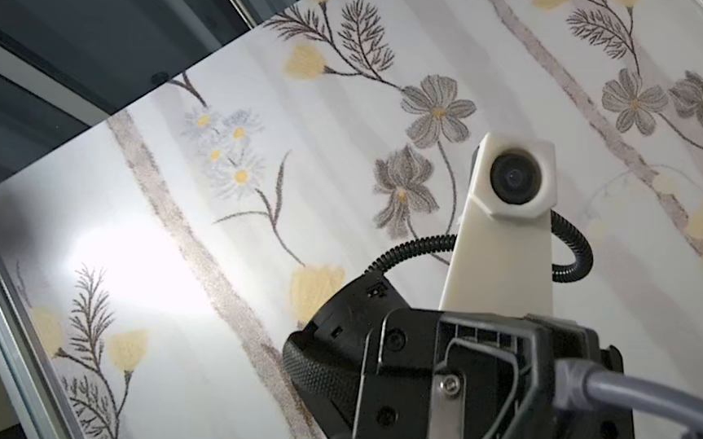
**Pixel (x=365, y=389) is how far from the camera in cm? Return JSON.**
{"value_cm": 21.3}

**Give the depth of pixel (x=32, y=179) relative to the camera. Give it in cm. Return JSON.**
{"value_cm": 91.7}

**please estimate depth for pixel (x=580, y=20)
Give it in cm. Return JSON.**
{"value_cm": 76.9}

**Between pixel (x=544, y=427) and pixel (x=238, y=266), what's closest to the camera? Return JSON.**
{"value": "pixel (x=544, y=427)"}

